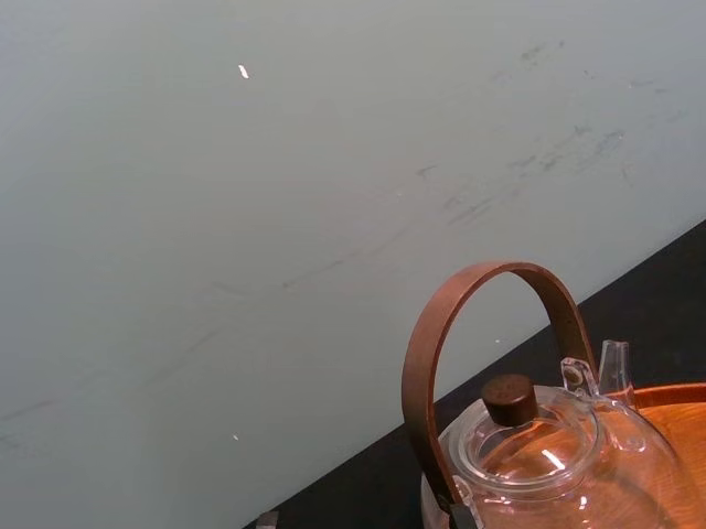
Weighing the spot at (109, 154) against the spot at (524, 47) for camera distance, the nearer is the spot at (109, 154).
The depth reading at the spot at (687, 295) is 40.1 cm.
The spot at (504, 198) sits 44.4 cm from the camera.
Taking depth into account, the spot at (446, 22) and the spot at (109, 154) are 31.3 cm apart.
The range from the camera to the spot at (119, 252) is 36.5 cm.
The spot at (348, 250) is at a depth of 40.9 cm.
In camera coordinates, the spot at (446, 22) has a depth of 39.4 cm.
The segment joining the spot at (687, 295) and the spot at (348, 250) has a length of 31.7 cm.
